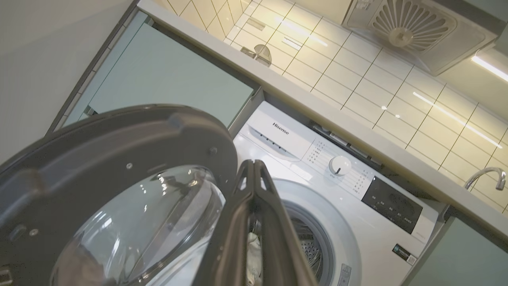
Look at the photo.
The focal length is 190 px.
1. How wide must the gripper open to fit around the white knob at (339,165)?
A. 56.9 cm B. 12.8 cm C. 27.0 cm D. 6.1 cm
D
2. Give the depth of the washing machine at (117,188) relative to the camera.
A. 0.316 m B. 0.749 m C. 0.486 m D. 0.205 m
D
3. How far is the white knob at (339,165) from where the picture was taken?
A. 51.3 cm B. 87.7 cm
A
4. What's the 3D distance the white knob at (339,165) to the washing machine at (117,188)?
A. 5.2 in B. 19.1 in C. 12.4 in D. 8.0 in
B
